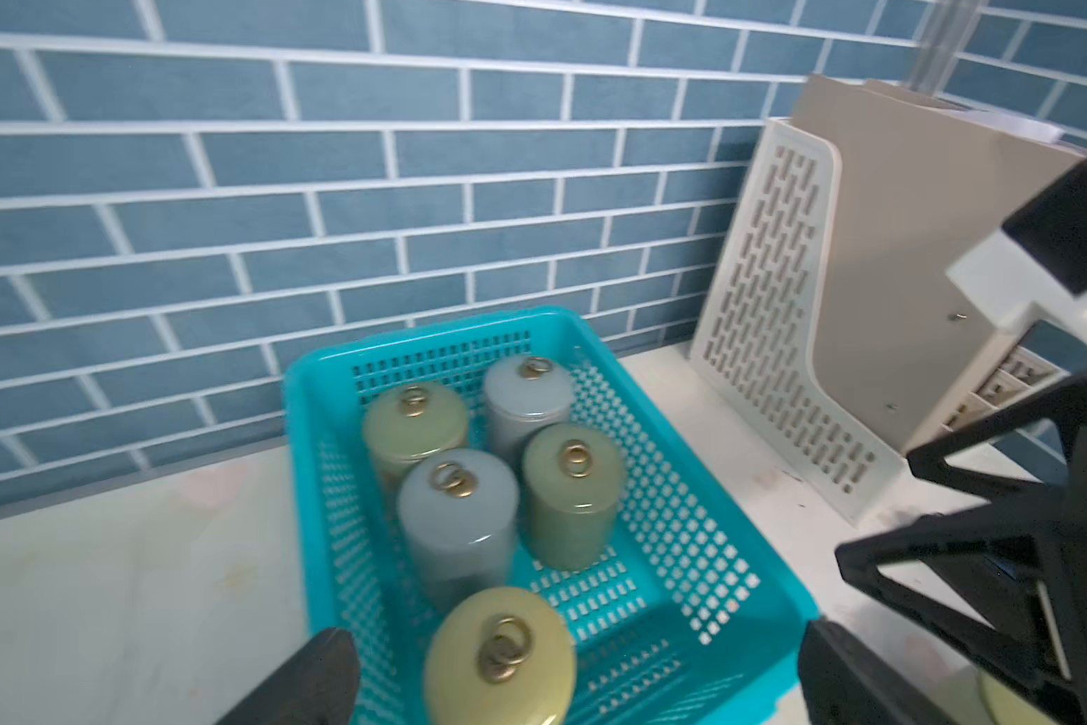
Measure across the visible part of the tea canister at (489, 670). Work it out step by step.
Real size ~ 7.9 cm
Edge pixels: (424, 670), (575, 670)
Size in the image = 575 - 424 = 151 px
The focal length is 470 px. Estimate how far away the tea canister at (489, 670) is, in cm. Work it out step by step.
Distance from the camera = focal length * real size / size in the image = 470 * 7.9 / 151 = 24.6 cm
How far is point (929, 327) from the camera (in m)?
0.370
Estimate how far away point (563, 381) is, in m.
0.418
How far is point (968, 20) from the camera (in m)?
0.540
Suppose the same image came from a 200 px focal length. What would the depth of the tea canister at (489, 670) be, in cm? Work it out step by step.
Distance from the camera = focal length * real size / size in the image = 200 * 7.9 / 151 = 10.5 cm
